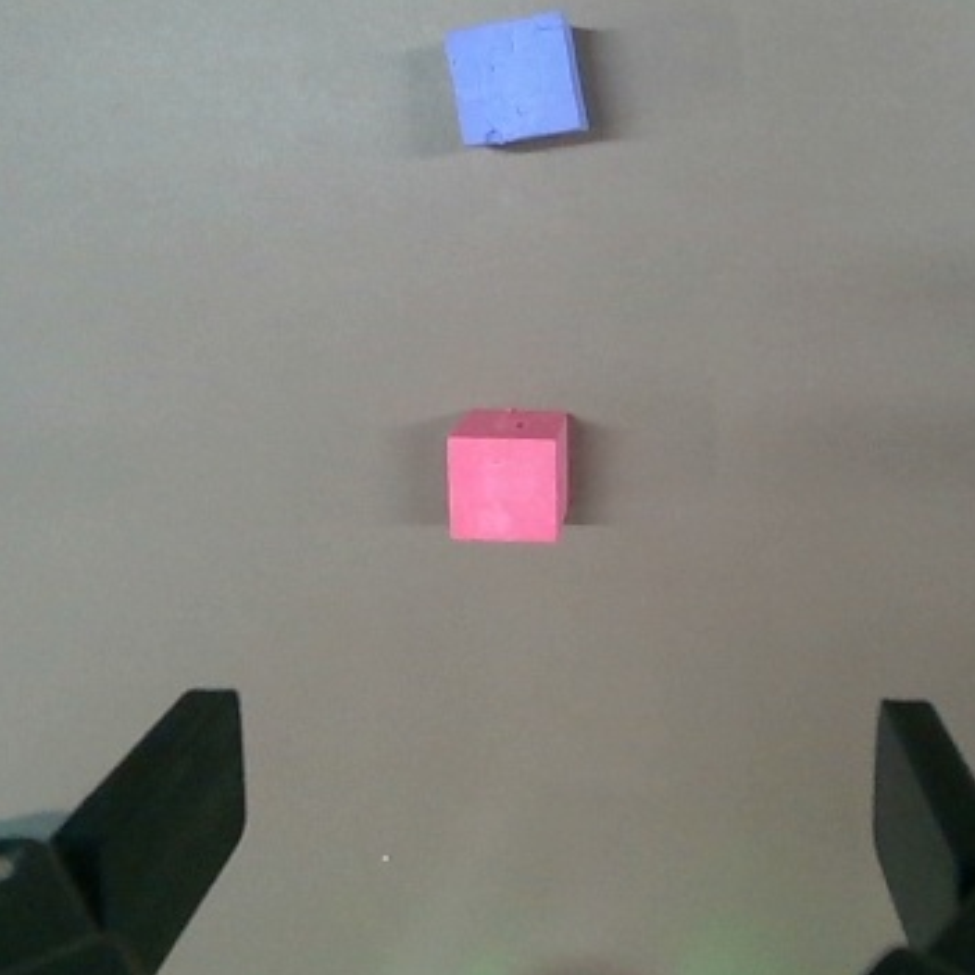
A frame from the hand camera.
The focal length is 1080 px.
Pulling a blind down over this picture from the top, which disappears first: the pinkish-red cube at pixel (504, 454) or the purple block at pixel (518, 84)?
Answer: the purple block
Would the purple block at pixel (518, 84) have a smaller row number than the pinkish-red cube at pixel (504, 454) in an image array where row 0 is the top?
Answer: yes
